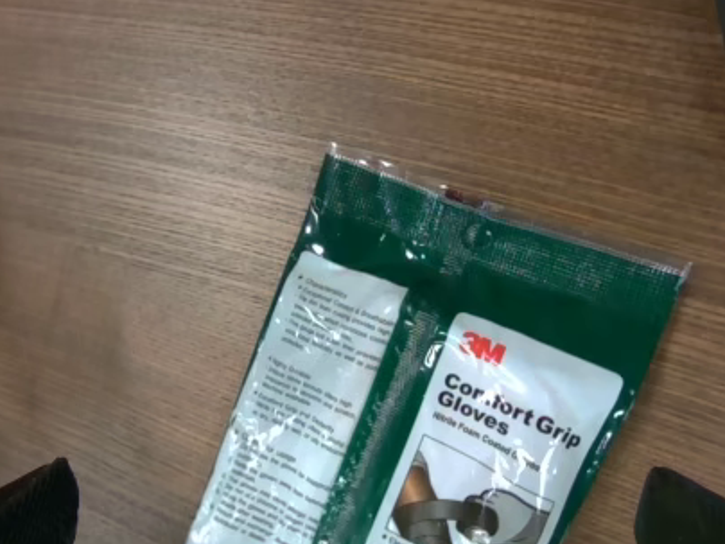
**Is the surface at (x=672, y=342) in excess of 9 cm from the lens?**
Yes.

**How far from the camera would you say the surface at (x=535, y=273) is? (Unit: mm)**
210 mm.

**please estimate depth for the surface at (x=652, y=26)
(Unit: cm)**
21.4 cm.

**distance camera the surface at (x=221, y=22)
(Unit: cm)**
26.7 cm.

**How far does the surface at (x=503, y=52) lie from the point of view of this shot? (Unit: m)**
0.229 m.

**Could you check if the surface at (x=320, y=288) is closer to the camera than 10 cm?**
No.

